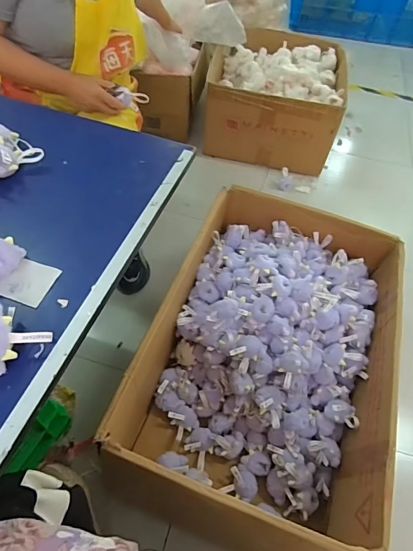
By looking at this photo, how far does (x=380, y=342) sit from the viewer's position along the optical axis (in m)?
0.835

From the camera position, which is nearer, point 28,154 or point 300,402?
point 28,154

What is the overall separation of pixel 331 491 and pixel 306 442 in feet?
0.346

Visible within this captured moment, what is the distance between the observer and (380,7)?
2000 mm

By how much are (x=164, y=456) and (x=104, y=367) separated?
0.298 meters

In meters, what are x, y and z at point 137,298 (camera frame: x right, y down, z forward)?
(-0.199, 0.067, 1.095)

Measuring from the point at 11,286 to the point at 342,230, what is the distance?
0.806m

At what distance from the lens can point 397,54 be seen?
194.6cm

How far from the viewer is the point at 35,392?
0.403 meters

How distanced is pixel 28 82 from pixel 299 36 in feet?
4.035

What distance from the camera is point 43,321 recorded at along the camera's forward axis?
45.2cm

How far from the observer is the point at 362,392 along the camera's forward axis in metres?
0.839

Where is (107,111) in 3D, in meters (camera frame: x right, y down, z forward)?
(-0.222, -0.367, 0.854)

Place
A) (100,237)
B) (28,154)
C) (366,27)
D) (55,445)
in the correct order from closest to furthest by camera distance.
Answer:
(100,237) → (28,154) → (55,445) → (366,27)

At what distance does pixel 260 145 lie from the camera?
1.430m

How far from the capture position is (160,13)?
47.66 inches

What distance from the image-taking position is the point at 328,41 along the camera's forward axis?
62.74 inches

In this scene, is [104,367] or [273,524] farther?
[104,367]

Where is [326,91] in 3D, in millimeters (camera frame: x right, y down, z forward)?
(434, -664, 1375)

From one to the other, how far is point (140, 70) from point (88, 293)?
108.4cm

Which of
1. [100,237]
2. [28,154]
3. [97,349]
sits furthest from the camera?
[97,349]

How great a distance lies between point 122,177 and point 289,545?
625 mm
